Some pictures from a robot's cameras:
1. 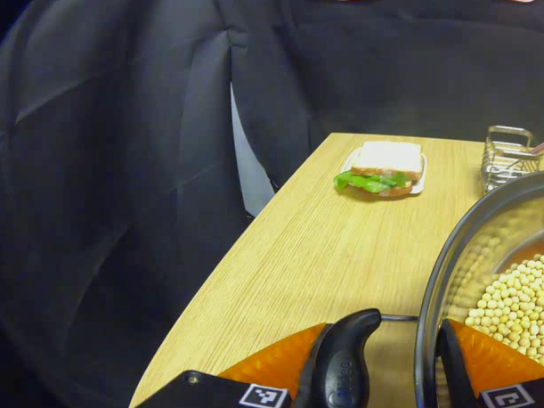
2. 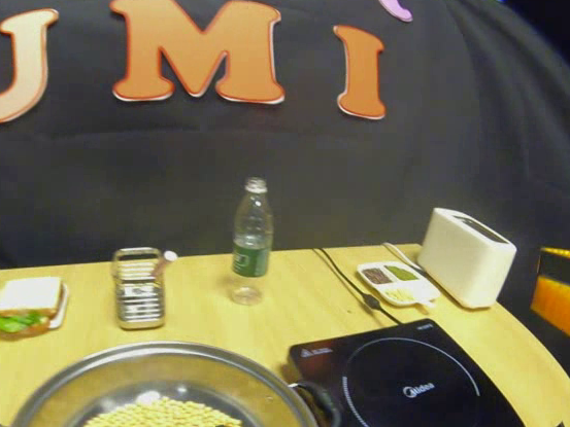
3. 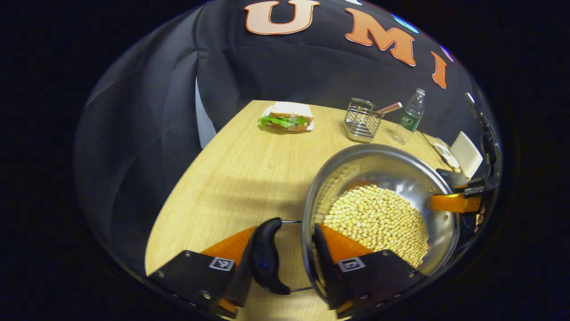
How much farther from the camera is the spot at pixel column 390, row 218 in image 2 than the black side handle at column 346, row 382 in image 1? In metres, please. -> 0.864 metres.
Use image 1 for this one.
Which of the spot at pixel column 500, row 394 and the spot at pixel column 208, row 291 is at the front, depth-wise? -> The spot at pixel column 500, row 394.
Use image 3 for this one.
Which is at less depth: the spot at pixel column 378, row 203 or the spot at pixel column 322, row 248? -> The spot at pixel column 322, row 248.
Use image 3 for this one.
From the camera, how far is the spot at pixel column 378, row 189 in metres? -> About 0.199 metres.
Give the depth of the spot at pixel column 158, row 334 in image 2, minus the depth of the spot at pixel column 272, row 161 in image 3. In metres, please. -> 0.162 metres.
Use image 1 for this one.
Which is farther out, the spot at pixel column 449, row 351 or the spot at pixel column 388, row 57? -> The spot at pixel column 388, row 57.
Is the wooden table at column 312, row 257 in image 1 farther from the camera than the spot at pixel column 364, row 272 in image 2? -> No.
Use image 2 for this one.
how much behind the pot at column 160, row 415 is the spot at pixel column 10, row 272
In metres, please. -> About 0.248 metres.
